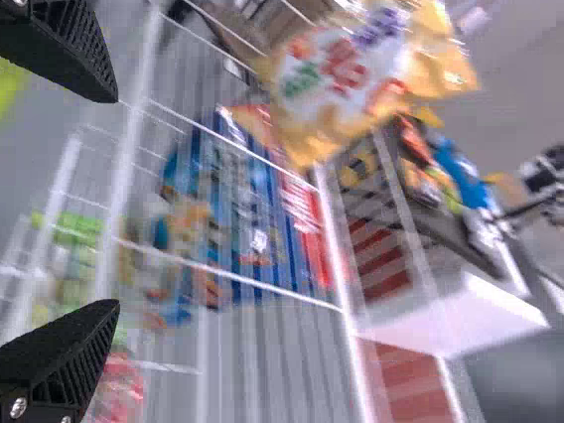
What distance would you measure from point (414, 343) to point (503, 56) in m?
1.430

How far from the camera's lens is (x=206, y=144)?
0.506 meters

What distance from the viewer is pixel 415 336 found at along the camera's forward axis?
1.957 m

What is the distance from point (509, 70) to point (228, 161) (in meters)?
1.752

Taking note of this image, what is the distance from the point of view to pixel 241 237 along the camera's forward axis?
446 mm

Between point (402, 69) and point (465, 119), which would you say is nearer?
point (402, 69)

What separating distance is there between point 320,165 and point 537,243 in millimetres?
6289

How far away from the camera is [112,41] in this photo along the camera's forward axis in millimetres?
1778

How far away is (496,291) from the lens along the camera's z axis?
70.88 inches

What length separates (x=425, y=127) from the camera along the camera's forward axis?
1.724 meters

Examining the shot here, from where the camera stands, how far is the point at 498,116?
191.6 centimetres

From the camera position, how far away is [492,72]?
175.0 cm

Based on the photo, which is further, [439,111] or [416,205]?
[439,111]

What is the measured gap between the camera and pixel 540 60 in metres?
1.690

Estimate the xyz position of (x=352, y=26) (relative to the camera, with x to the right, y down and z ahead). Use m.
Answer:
(0.084, -0.221, 0.458)

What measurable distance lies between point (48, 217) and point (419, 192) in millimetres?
1011

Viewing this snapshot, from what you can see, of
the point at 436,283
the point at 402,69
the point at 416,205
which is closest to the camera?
the point at 402,69

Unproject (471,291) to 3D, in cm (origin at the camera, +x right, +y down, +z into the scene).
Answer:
(77.1, 32.7, 161.4)

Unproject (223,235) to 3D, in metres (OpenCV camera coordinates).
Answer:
(-0.067, 0.028, 0.455)

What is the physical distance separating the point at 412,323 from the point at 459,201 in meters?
0.656

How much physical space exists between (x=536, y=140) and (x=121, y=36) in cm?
214.9

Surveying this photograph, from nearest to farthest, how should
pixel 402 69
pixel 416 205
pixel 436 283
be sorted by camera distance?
1. pixel 402 69
2. pixel 416 205
3. pixel 436 283

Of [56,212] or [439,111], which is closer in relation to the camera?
[56,212]
